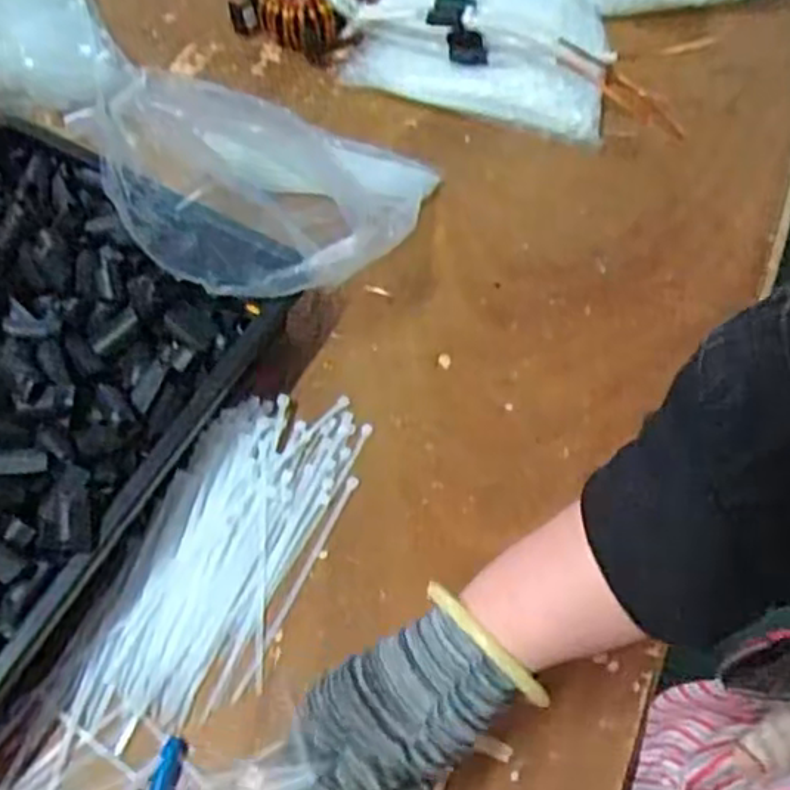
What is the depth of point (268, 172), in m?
0.536
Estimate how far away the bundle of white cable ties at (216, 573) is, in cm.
50.9
